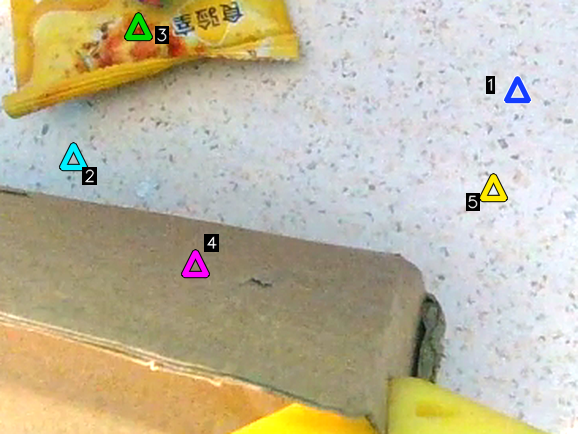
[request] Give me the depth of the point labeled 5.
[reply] Approx. 9.9 inches
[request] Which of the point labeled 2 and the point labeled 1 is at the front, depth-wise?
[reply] The point labeled 1
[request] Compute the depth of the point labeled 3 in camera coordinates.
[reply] Approx. 11.2 inches
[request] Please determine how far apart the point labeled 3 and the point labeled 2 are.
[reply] Approx. 2.9 inches
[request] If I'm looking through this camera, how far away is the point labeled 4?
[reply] Approx. 4.4 inches
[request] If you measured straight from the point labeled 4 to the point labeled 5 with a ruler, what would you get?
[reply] Approx. 6.8 inches
